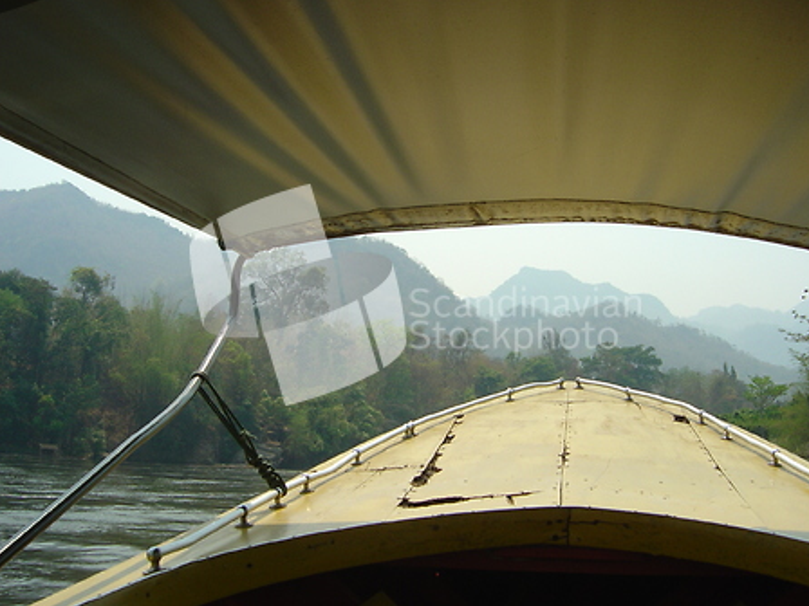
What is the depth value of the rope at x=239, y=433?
Maybe 2.01 m.
